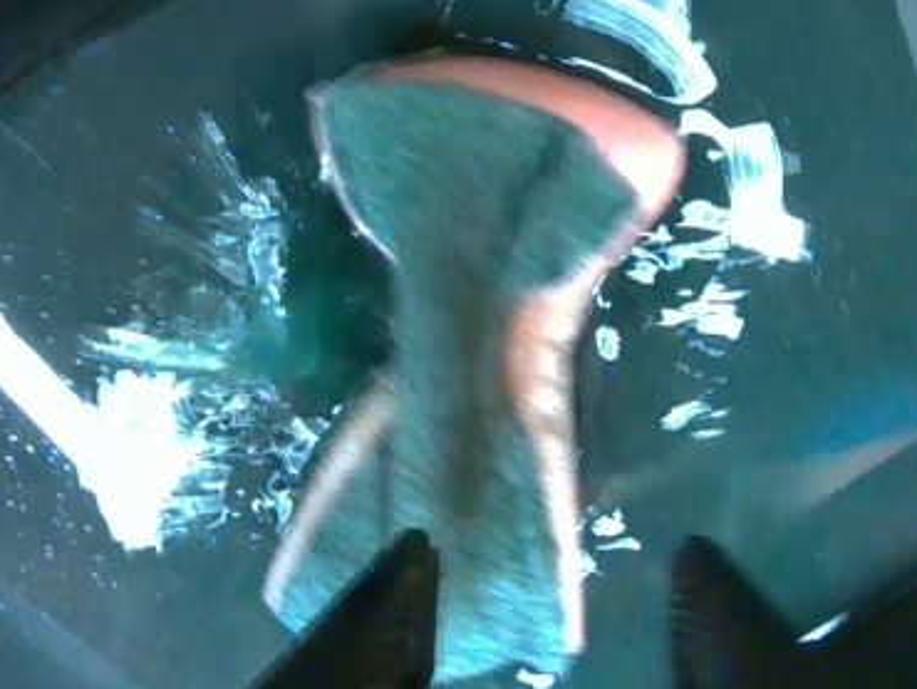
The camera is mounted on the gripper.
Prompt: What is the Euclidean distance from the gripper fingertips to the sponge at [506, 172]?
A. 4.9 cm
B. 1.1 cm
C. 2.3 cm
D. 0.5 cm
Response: A.

